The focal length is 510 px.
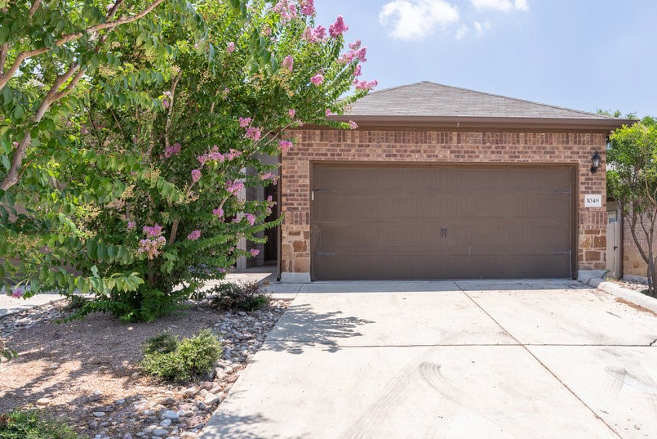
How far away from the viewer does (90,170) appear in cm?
266

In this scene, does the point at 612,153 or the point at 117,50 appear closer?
the point at 117,50

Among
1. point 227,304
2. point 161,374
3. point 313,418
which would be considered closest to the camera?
point 313,418

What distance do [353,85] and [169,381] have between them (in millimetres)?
4760

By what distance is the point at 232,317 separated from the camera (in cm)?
662

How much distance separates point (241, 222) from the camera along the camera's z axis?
6259mm

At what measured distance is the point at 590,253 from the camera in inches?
382

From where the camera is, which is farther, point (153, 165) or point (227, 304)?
point (227, 304)

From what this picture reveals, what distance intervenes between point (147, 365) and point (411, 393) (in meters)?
2.18

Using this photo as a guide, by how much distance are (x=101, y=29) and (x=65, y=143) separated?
605 millimetres

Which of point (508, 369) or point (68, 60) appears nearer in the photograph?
point (68, 60)

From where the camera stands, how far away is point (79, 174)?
2.69 meters

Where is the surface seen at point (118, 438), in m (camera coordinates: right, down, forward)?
(-1.30, 1.35, 3.27)

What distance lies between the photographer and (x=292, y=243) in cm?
963

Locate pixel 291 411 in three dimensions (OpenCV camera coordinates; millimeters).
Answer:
(-257, 1354, 3683)

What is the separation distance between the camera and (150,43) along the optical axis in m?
2.84

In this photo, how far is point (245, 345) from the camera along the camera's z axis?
18.0ft

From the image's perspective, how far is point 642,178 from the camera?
879cm

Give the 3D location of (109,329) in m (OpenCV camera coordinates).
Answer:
(-2.45, 1.23, 5.89)

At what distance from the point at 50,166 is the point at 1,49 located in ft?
2.20

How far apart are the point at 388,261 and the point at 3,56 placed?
26.4 feet

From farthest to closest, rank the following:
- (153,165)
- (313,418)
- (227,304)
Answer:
1. (227,304)
2. (153,165)
3. (313,418)

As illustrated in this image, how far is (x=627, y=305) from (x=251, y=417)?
622cm
